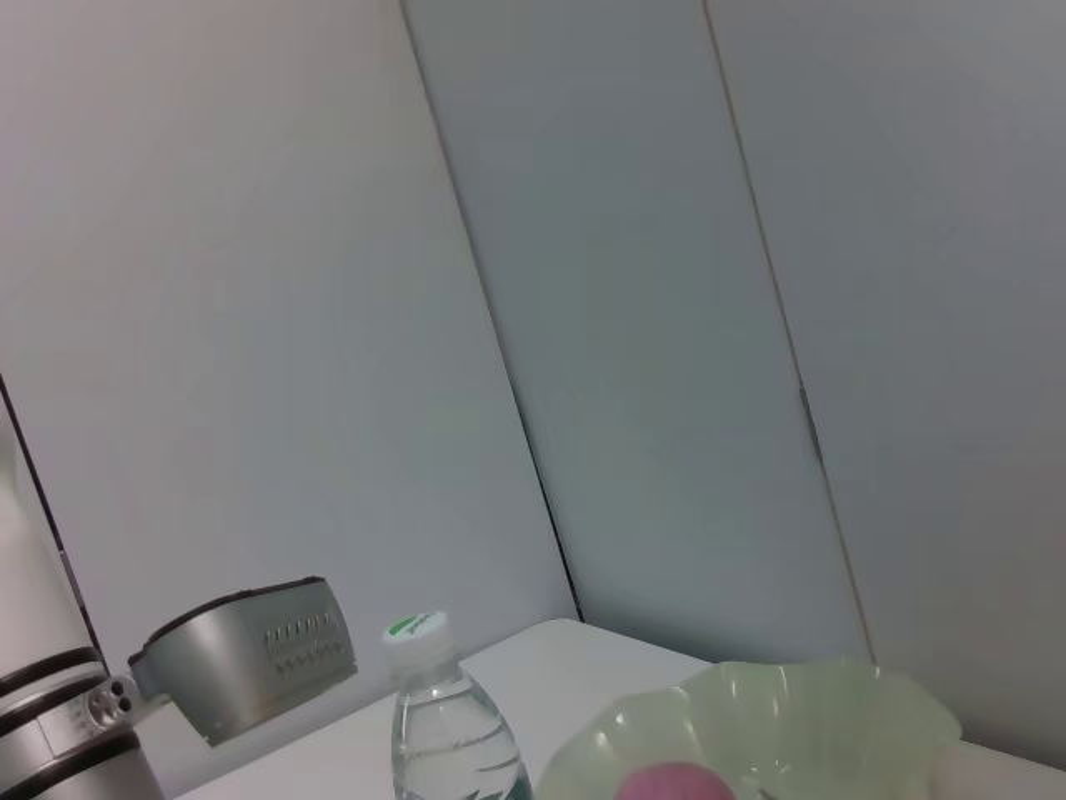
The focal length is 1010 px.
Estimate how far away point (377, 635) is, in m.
0.892
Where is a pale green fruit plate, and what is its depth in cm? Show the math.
Location: (841, 729)
Edges: (582, 730), (960, 730)
Apparent span = 960 − 582 = 378 px
Real span ≈ 21.2 cm
Depth = focal length × real span ÷ apparent span = 1010 × 21.2 ÷ 378 = 56.6 cm
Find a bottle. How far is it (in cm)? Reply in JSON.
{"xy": [453, 740], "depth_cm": 45.3}
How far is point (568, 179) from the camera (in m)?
0.770
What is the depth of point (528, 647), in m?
0.913
